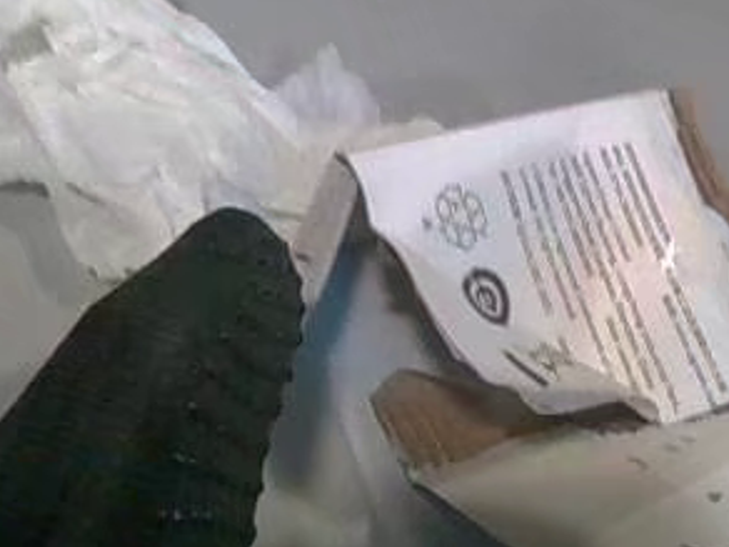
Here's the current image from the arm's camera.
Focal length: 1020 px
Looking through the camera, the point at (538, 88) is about 21.3cm away.
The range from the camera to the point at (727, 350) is 16.4cm.
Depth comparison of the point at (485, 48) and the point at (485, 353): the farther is the point at (485, 48).
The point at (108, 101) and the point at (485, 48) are 9.5cm apart.
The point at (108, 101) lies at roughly 14.9cm from the camera.
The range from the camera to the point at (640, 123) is 17.5cm.
